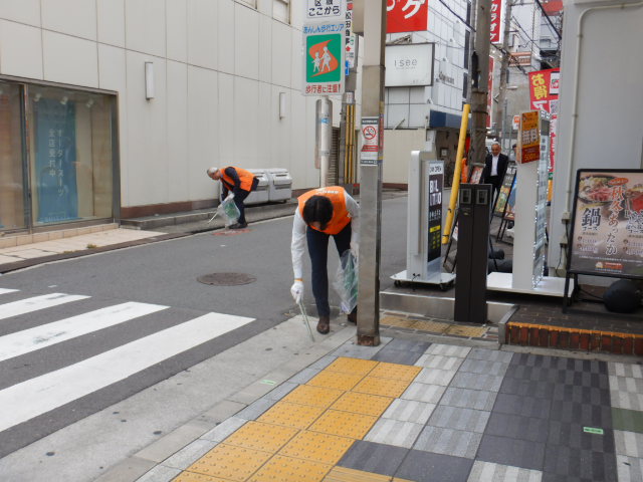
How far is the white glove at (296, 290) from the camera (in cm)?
488.0
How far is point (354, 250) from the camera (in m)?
5.10
